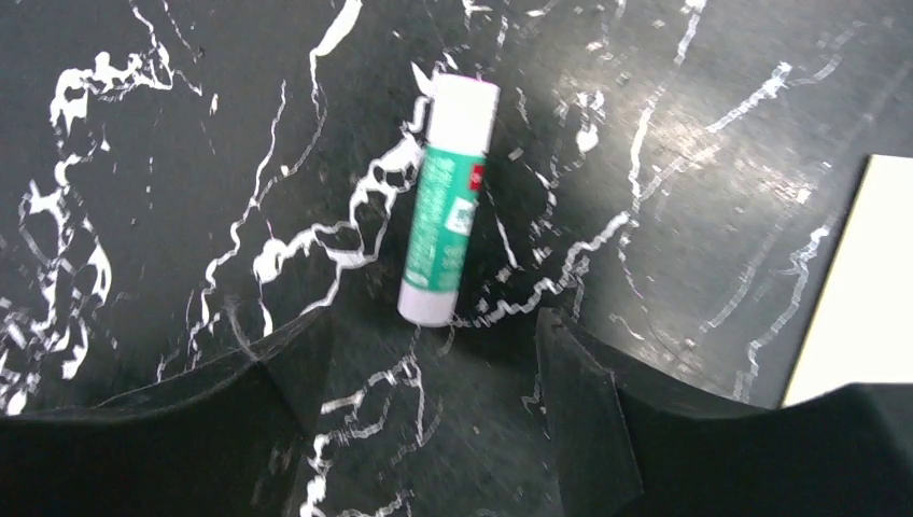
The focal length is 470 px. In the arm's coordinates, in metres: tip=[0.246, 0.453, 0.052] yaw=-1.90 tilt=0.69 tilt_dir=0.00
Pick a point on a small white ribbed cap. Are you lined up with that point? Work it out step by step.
Small white ribbed cap: at (464, 107)
Where the gripper would land, going straight down: (443, 305)
Error right in the image ≈ 0.008 m
Error up in the image ≈ 0.066 m
Image right, in the arm's axes = (cos(yaw), sin(yaw)) = (cos(-1.90), sin(-1.90)) = (-0.323, -0.946)
Image up, in the arm's axes = (-sin(yaw), cos(yaw)) = (0.946, -0.323)
Move = error right × image right + error up × image up = 0.008 × (-0.323, -0.946) + 0.066 × (0.946, -0.323) = (0.060, -0.029) m
New position = tip + move = (0.246, 0.453) + (0.060, -0.029) = (0.306, 0.424) m
Length of the move = √(0.060² + (-0.029)²) = 0.067 m
Lined up (within 0.02 m)? 0.067 ≥ 0.02, so no
